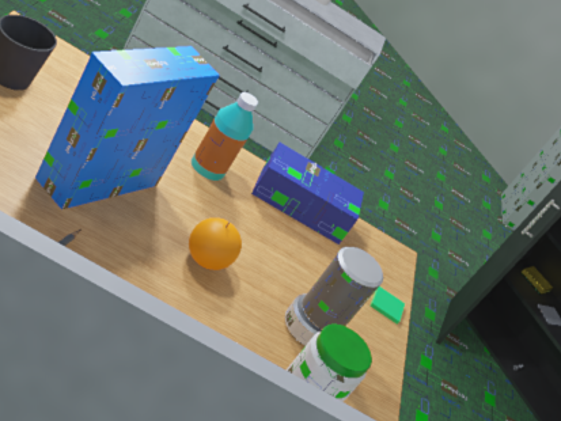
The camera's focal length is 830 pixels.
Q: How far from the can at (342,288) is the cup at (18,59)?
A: 59 cm
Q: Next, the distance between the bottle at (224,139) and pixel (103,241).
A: 28 cm
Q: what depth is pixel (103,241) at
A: 115 cm
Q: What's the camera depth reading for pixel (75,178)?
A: 112 cm
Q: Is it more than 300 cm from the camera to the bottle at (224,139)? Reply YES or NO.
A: NO
